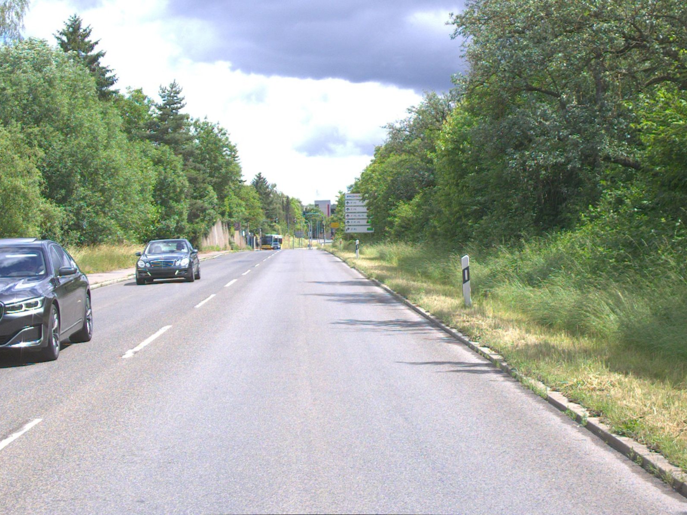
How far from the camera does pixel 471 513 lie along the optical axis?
27.2 ft

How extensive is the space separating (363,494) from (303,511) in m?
0.58

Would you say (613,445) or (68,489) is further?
(613,445)

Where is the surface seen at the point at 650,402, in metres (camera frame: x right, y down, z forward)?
(2.47, 1.16, 11.89)

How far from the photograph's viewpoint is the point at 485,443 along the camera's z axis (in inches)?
429

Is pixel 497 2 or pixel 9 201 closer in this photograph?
pixel 497 2

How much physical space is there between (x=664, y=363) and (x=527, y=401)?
3.93 m

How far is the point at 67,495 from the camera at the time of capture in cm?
856

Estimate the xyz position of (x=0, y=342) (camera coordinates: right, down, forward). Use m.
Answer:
(-4.14, 1.02, 17.71)

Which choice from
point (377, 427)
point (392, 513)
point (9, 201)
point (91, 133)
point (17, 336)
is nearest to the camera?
point (392, 513)

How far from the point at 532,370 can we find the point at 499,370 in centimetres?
115

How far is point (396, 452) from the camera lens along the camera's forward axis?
34.5 feet

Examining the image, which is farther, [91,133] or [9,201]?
[91,133]

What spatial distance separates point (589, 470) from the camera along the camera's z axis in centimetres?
969

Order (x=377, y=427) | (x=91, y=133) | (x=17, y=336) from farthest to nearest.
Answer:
(x=91, y=133), (x=17, y=336), (x=377, y=427)

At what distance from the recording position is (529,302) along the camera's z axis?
2794 cm

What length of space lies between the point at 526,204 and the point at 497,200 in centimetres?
97

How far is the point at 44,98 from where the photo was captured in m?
69.2

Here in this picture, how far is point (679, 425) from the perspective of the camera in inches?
421

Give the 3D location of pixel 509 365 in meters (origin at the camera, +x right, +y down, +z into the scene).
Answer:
(1.87, 1.20, 16.57)

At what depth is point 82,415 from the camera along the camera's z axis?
40.0 feet

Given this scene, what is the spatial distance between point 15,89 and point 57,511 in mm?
65382

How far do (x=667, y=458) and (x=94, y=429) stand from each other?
4361 mm
